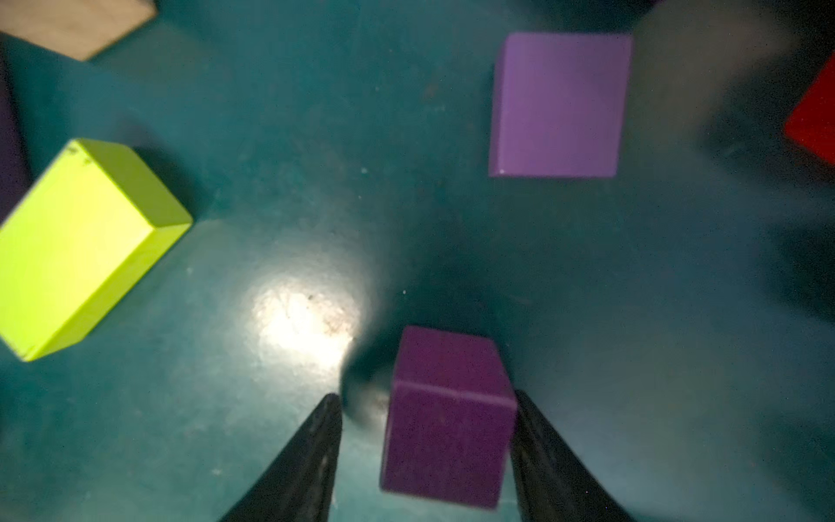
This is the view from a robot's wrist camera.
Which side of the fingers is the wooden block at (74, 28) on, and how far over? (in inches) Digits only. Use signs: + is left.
3.8

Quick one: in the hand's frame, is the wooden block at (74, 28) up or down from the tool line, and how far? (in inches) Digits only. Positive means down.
-4.0

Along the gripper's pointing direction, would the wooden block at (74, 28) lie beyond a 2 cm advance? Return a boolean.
True

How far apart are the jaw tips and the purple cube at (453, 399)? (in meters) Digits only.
0.036

